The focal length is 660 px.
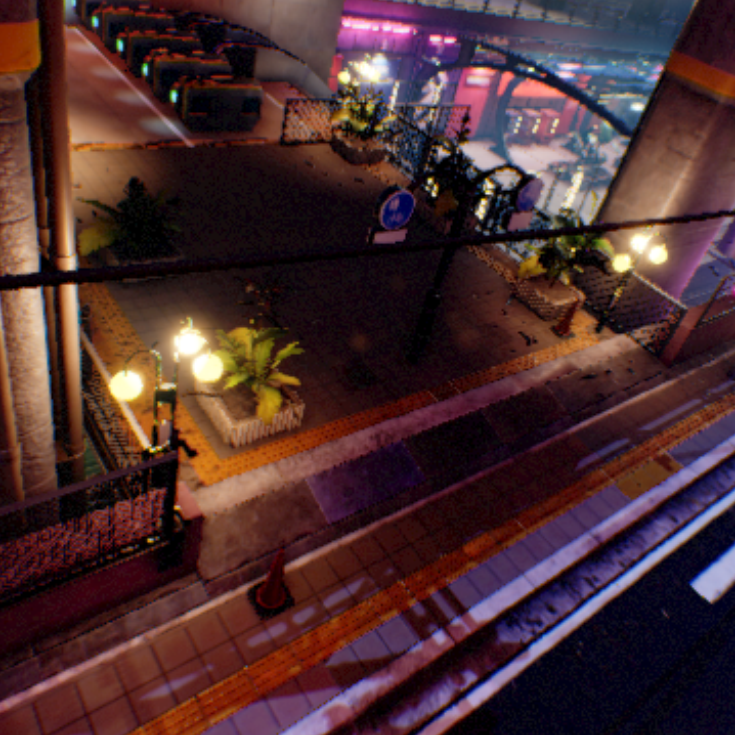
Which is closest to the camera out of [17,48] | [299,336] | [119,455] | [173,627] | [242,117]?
[17,48]

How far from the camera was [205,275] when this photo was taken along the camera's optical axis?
11.4m

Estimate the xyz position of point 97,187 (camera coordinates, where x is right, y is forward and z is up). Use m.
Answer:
(-5.21, 12.90, 3.53)

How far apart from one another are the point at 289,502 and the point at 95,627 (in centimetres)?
240

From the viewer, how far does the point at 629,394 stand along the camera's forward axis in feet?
38.5

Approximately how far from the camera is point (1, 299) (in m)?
5.41

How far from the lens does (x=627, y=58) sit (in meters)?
36.6

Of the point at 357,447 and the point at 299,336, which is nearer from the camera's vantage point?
the point at 357,447

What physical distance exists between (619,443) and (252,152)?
10.8 m

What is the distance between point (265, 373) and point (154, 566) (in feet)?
9.23

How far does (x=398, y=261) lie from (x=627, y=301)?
198 inches

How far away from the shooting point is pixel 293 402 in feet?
29.1

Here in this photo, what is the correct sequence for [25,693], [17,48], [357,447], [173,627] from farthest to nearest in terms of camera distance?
[357,447] → [173,627] → [25,693] → [17,48]

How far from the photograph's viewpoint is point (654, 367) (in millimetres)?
12450

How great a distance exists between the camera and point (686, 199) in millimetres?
12290

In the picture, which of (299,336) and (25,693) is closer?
(25,693)

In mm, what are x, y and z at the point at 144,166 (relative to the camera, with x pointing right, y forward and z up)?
(-4692, 13988, 4277)

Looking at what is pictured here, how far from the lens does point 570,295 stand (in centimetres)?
1287

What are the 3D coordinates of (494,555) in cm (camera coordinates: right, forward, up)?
(163, 834, -237)

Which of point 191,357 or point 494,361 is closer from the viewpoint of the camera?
point 191,357

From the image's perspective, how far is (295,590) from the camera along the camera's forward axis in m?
7.43

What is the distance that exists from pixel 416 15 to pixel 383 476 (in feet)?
97.6

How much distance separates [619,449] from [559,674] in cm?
413
